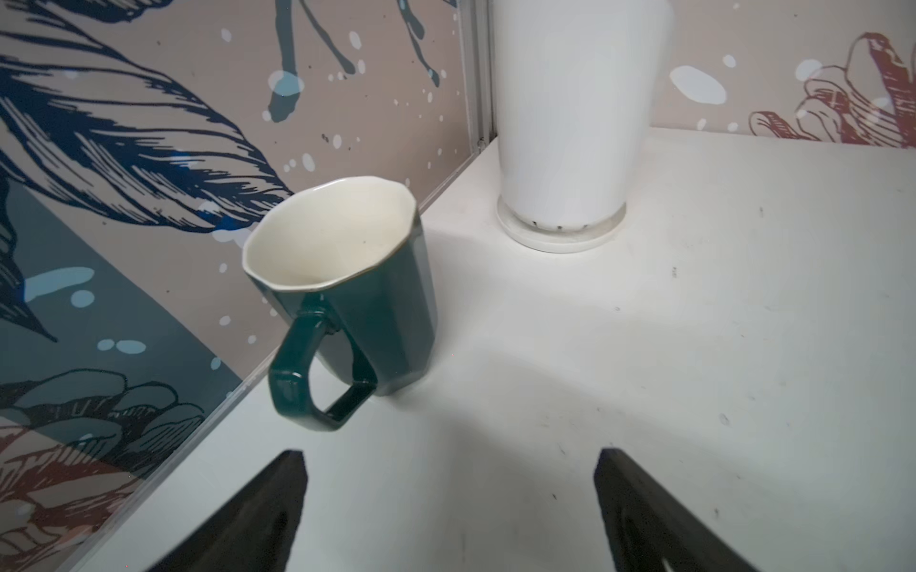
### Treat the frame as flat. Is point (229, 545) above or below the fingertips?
below

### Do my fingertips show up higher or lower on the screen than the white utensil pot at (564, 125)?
lower

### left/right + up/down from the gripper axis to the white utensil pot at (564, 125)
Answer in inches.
right 2.9 inches and up 3.1 inches

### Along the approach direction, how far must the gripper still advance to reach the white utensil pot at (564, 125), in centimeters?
around 17.6 centimeters

